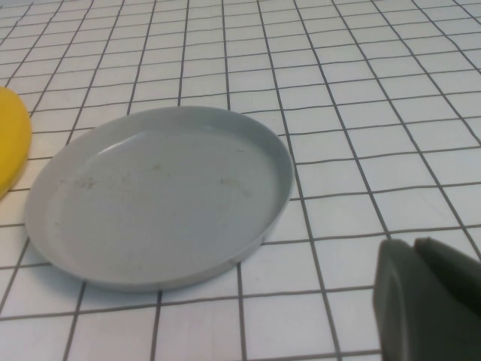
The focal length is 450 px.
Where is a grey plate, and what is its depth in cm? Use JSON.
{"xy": [161, 192], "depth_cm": 33.8}
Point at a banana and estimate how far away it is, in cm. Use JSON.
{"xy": [11, 147], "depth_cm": 35.5}
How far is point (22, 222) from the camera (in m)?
0.33
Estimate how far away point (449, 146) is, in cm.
35.0
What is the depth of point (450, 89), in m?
0.41
